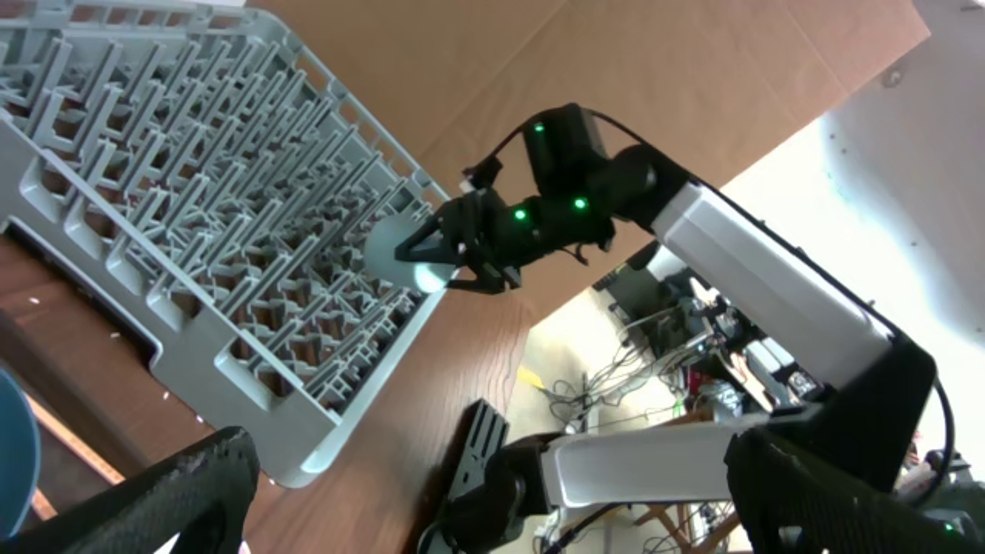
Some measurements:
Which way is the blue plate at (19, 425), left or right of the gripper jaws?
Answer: left
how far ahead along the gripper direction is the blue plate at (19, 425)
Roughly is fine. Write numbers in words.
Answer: sixteen centimetres
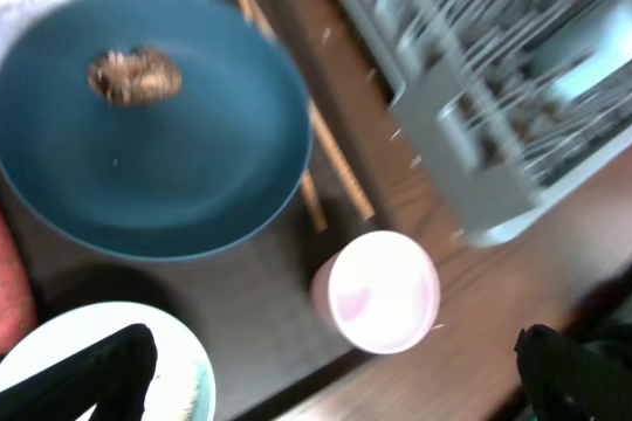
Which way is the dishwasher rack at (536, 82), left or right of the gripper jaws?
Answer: right
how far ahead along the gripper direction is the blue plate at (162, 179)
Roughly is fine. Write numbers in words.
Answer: twenty centimetres
